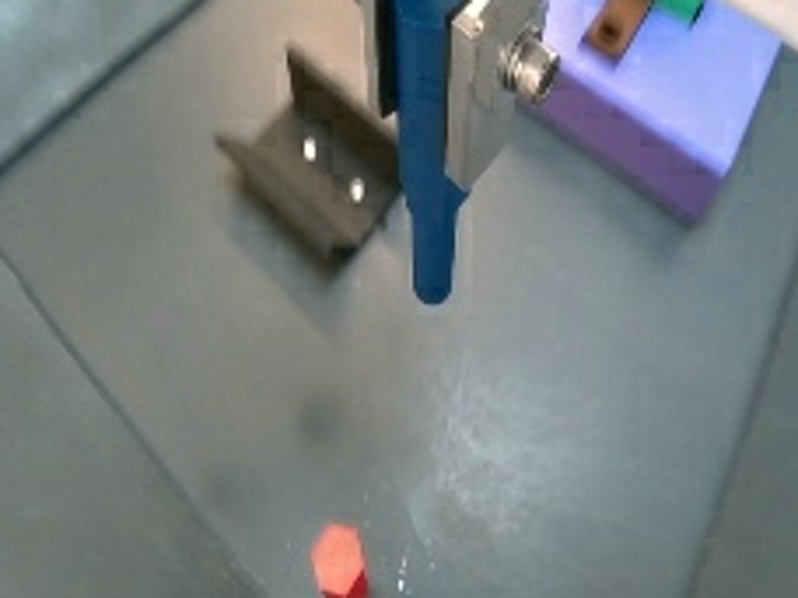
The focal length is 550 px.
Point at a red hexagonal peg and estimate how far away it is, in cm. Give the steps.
Pixel: (341, 568)
Opposite edges: (316, 571), (365, 571)
Size in pixels = 365 - 316 = 49 px
True size ≈ 2.1 cm
Depth = focal length * true size / size in pixels = 550 * 2.1 / 49 = 23.6 cm
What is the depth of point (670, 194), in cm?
42.7
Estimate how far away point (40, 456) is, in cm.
33.4
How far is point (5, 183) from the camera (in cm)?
44.3
